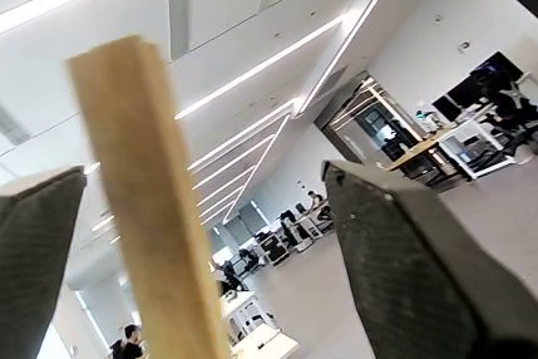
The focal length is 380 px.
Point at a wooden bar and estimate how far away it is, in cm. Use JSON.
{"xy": [122, 87], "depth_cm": 9.7}
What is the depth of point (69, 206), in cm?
9.0
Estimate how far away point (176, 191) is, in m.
0.100
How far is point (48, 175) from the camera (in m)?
0.087
